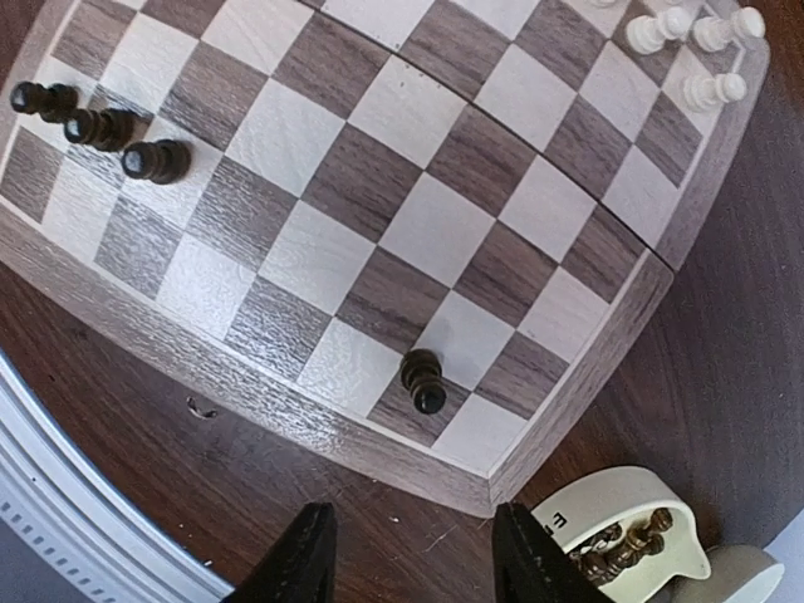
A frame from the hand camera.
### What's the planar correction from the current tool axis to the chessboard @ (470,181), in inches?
0.8 in to the right and 2.6 in up

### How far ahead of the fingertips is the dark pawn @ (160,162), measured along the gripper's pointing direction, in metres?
0.052 m

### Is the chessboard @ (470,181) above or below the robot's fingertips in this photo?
above

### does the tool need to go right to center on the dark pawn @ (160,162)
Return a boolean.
false

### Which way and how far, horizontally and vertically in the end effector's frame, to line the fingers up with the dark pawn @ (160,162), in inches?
3.0 in to the left and 3.2 in up

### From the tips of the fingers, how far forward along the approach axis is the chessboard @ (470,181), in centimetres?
8.2 cm

